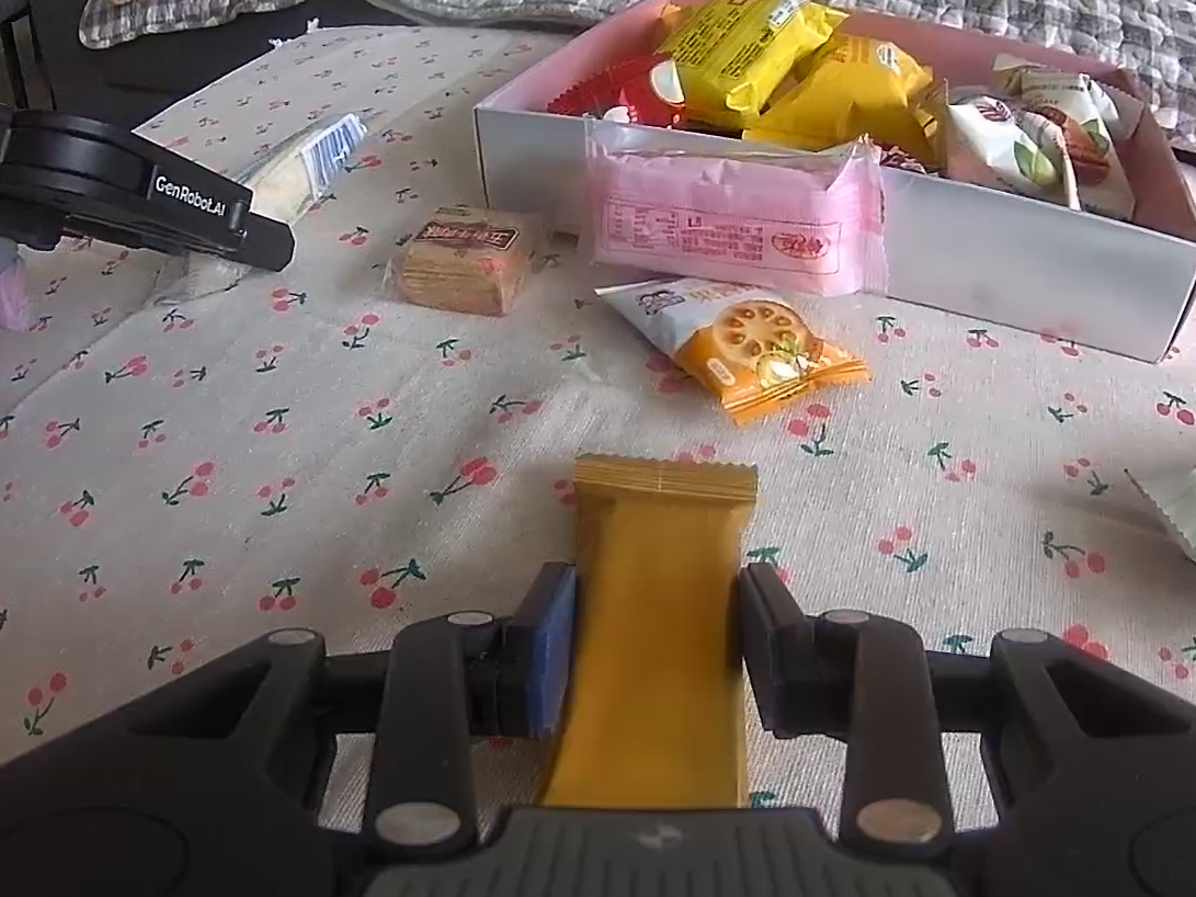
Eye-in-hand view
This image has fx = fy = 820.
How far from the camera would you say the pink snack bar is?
0.226 m
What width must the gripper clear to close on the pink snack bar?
0.038 m
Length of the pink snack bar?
0.087 m
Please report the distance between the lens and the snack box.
0.238 m
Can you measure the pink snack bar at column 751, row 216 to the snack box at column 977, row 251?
0.074 m
